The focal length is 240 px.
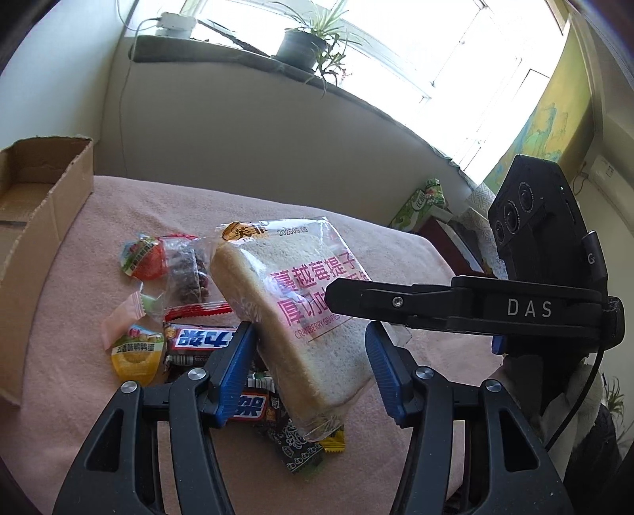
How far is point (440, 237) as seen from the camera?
35.07 inches

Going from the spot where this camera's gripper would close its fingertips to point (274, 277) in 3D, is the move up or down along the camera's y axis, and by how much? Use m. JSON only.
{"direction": "up", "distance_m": 0.028}

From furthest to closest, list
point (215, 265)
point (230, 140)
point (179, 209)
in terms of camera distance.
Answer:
point (230, 140)
point (179, 209)
point (215, 265)

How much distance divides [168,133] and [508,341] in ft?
2.524

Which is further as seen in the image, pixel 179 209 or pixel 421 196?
pixel 421 196

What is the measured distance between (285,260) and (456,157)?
7.677ft

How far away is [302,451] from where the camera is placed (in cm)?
11.8

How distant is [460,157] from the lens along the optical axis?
1.778m

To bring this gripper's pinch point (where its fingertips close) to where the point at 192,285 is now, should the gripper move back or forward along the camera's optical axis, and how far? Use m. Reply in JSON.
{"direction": "forward", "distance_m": 0.035}

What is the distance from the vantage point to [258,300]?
10.5 cm

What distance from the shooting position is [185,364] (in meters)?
0.125

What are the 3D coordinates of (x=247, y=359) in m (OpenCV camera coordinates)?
(-0.027, 0.041, 0.094)

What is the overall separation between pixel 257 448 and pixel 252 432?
11mm

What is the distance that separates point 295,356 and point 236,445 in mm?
85

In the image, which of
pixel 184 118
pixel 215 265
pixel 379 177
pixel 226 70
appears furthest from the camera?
pixel 379 177

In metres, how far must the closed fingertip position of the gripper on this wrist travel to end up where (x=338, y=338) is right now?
0.021

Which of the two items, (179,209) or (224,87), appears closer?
(179,209)

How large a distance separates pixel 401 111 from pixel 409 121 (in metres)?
0.103

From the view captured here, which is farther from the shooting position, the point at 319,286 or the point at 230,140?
the point at 230,140

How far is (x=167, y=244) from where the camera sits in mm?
168

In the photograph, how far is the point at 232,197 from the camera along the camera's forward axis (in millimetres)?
290

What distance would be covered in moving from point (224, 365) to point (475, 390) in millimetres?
92

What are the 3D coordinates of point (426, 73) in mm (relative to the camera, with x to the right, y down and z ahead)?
(793, -1324, 1171)

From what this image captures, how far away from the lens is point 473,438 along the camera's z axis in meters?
0.049

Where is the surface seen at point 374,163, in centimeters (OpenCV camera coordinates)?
(22.0, -35.2, 79.6)

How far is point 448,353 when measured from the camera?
0.859 feet

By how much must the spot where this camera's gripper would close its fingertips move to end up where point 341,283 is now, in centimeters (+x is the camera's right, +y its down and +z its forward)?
(1.4, -2.5, -1.5)
